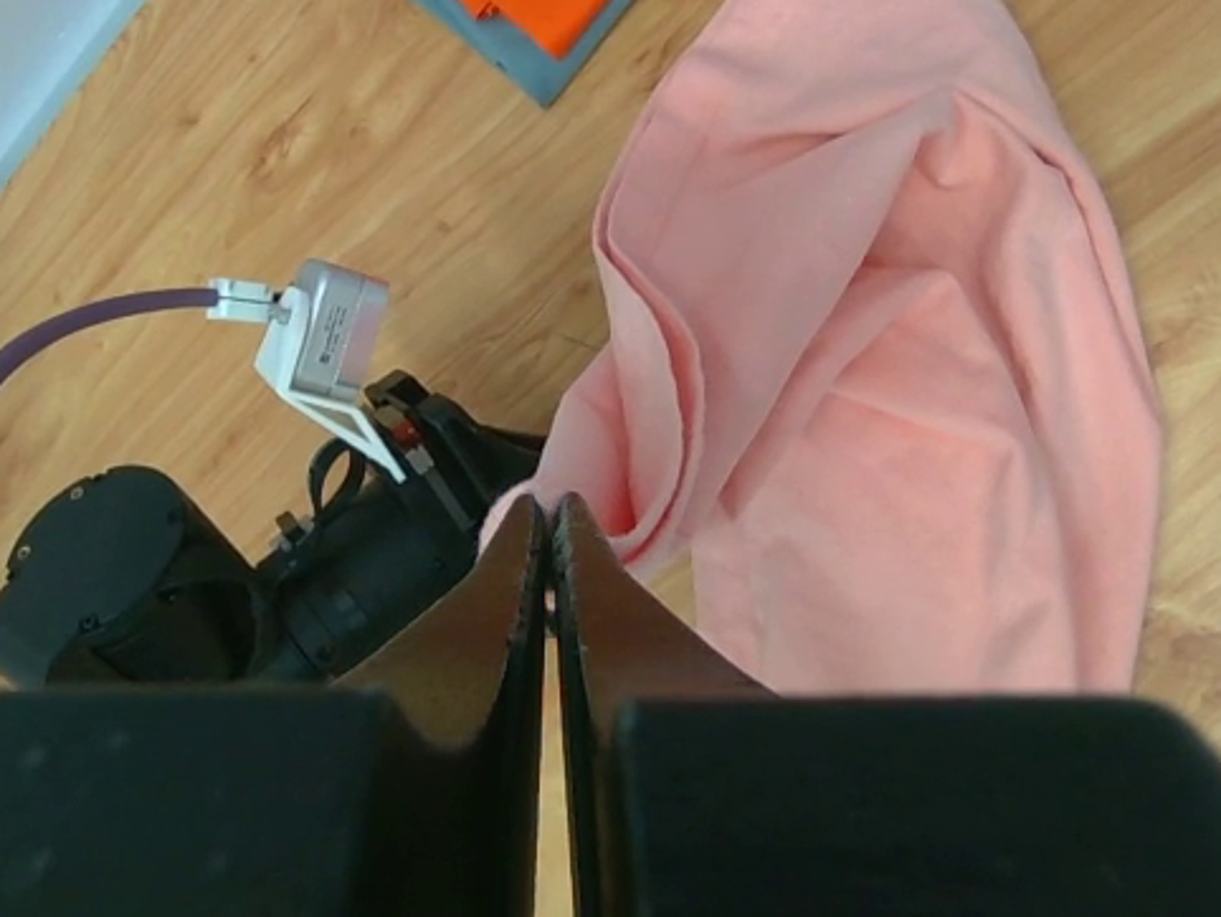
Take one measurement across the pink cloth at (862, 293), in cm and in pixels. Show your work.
Physical span ≈ 21.2 cm
Edges: (595, 228), (1147, 362)
Span in the image = √((1147 - 595)² + (362 - 228)²) = 568 px
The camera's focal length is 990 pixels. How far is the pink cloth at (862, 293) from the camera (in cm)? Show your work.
Depth = focal length · physical span / span in the image = 990 · 21.2 / 568 = 37.0 cm
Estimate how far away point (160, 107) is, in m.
0.583
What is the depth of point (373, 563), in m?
0.332
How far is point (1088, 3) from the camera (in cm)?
35.9
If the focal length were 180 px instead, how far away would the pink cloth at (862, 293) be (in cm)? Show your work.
Depth = focal length · physical span / span in the image = 180 · 21.2 / 568 = 6.7 cm
